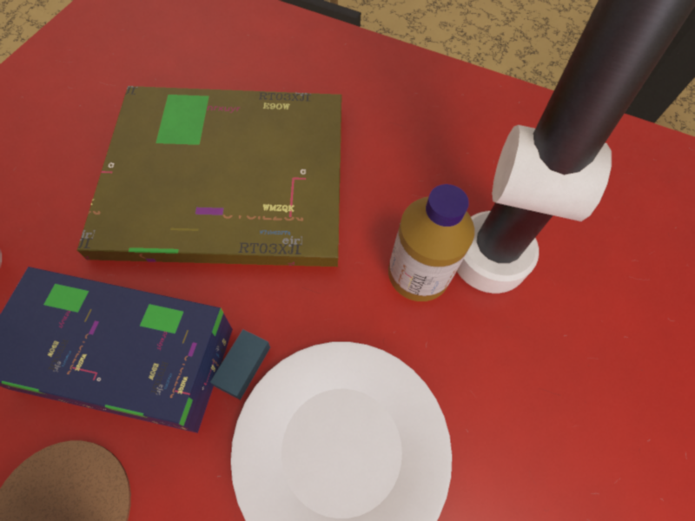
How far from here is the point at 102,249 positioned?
1.424 feet

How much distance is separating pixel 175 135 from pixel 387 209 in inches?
9.45

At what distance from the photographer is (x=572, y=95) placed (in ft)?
0.918

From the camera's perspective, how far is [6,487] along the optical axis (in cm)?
35.8

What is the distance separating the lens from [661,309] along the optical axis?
45.3 cm

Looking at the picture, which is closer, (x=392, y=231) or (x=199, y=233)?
(x=199, y=233)

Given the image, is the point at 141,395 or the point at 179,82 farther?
the point at 179,82

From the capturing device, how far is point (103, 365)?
0.351 m

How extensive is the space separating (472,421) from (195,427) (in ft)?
0.754

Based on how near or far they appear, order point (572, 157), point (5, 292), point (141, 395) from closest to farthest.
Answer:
1. point (572, 157)
2. point (141, 395)
3. point (5, 292)

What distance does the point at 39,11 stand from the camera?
1.929m

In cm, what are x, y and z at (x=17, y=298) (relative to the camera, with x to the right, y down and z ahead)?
(-26.3, 3.0, 37.2)

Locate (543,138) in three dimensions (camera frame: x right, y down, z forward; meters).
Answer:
(0.130, -0.081, 0.310)

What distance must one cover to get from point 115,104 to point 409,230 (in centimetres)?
39.5

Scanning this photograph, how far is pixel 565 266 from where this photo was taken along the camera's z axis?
471 millimetres

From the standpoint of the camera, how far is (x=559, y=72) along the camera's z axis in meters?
1.894

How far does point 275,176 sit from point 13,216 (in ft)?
0.873
